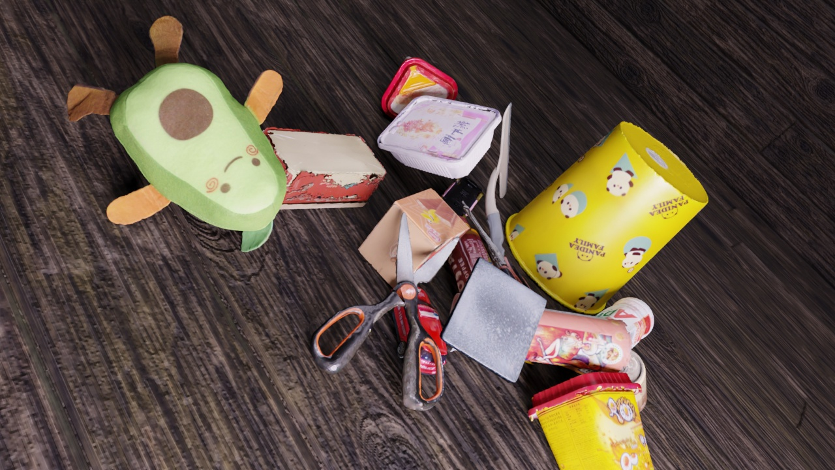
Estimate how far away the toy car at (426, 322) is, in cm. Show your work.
Opposite edges: (418, 289), (434, 371)
Actual size ≈ 9.8 cm
Size in the image = √((434 - 418)² + (371 - 289)²) = 84 px
Focal length ≈ 600 px
Depth = focal length · actual size / size in the image = 600 · 9.8 / 84 = 70.0 cm
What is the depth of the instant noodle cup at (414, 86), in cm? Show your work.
Opposite edges: (384, 93), (458, 92)
Actual size ≈ 13.7 cm
Size in the image = √((458 - 384)² + (93 - 92)²) = 74 px
Depth = focal length · actual size / size in the image = 600 · 13.7 / 74 = 111.1 cm
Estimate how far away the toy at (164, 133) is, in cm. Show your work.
Opposite edges: (159, 18), (255, 248)
Actual size ≈ 25.6 cm
Size in the image = √((255 - 159)² + (248 - 18)²) = 249 px
Depth = focal length · actual size / size in the image = 600 · 25.6 / 249 = 61.7 cm
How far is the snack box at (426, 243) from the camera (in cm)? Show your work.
Opposite edges: (374, 268), (445, 201)
Actual size ≈ 12.7 cm
Size in the image = √((445 - 374)² + (268 - 201)²) = 98 px
Depth = focal length · actual size / size in the image = 600 · 12.7 / 98 = 77.8 cm
